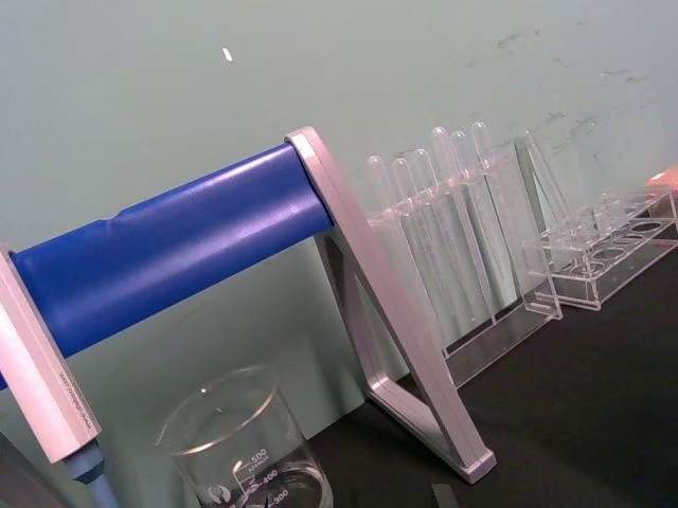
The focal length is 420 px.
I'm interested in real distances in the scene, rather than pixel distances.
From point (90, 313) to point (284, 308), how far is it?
0.21 m

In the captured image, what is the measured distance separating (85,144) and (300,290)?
0.24 metres

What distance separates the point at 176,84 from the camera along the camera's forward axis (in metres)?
0.38

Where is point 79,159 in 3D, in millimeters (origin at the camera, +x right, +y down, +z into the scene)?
(-226, -77, 358)

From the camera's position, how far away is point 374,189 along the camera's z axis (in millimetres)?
481

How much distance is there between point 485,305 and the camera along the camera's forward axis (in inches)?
20.71

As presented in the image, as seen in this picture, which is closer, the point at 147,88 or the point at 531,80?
the point at 147,88

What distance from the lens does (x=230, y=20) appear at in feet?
1.29

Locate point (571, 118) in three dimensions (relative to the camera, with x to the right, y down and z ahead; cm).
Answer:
(33.6, -18.9, 60.2)

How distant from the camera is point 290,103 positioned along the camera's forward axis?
43.0 cm

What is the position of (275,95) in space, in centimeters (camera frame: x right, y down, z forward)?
(-6.6, -15.4, 42.2)

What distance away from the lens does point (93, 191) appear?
1.205ft

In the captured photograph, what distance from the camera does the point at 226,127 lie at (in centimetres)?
40.7

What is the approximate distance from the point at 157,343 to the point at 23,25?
0.28m

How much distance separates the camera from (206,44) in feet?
1.27

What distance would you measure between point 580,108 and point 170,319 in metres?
0.62

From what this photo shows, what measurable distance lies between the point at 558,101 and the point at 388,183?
309 mm

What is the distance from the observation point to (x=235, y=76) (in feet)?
1.32

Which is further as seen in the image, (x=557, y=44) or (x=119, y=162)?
(x=557, y=44)

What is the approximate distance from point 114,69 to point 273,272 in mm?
229
